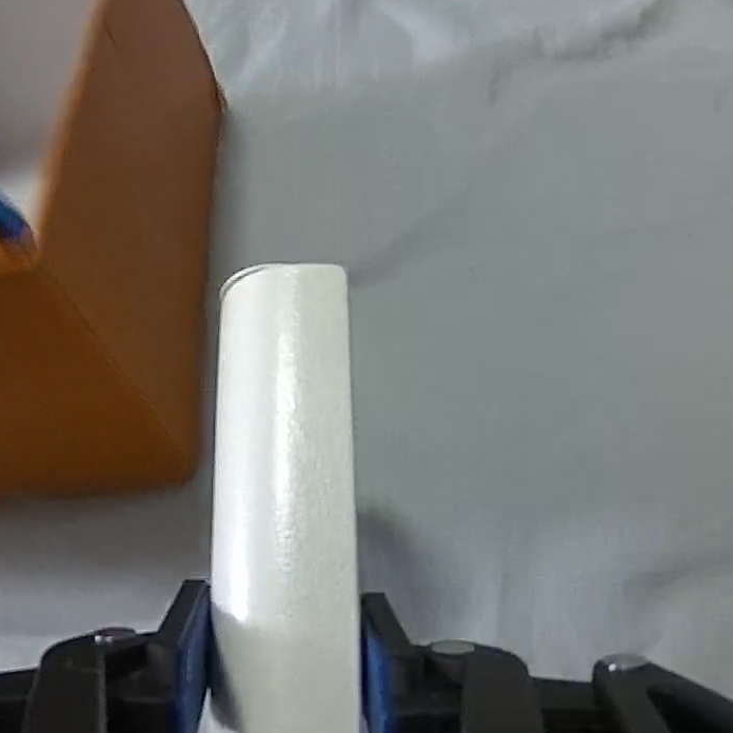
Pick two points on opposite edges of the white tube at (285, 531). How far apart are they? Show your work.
Real size ≈ 2.4 cm
Edge pixels: (213, 531), (356, 531)
Size in pixels = 356 - 213 = 143 px
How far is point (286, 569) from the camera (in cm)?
12.7
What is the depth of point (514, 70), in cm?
34.8
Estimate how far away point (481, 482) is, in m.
0.25
